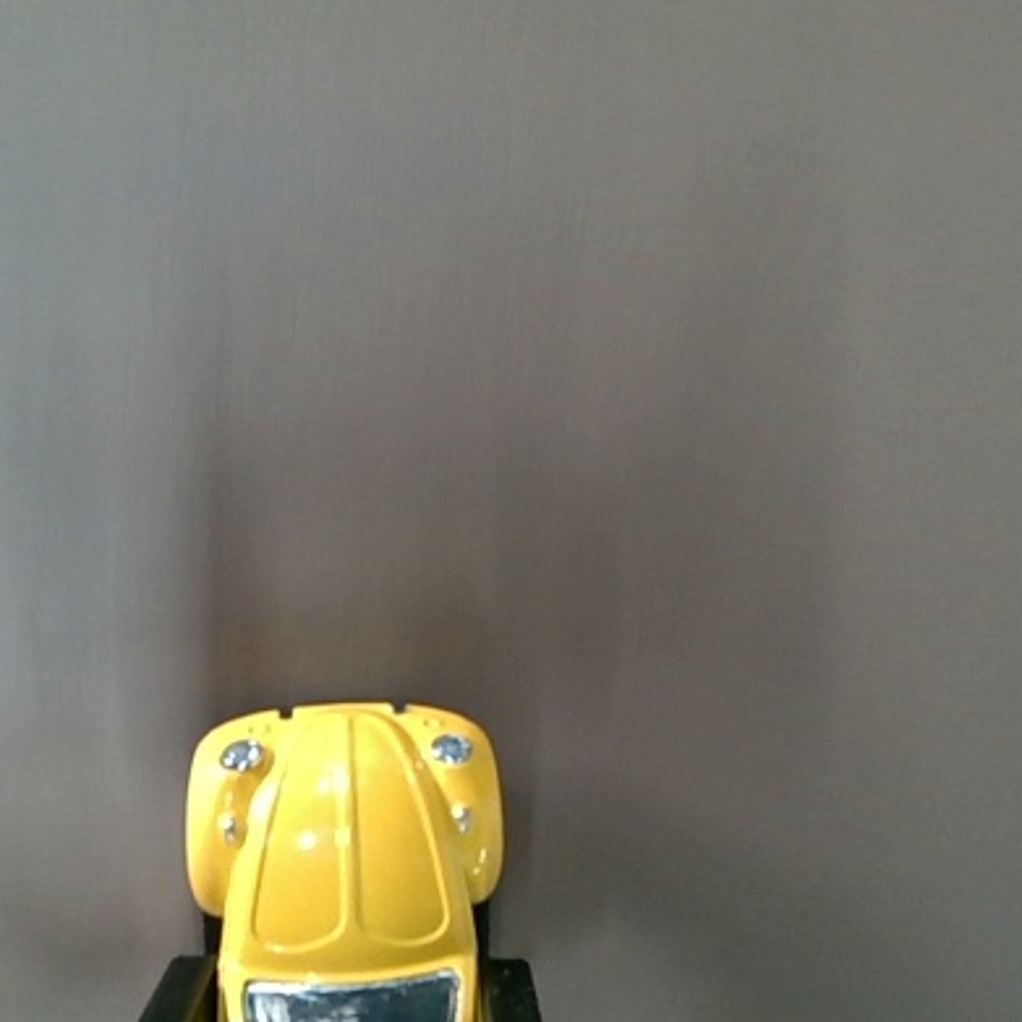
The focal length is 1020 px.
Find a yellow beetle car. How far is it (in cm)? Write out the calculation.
Position in the image: (341, 819)
Edge pixels: (220, 973), (477, 973)
Size in pixels = 477 - 220 = 257 px
Actual size ≈ 3.6 cm
Distance = focal length × actual size / size in pixels = 1020 × 3.6 / 257 = 14.3 cm
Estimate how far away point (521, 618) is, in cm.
16.8
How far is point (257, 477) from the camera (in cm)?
15.9
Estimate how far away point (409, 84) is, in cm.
15.4
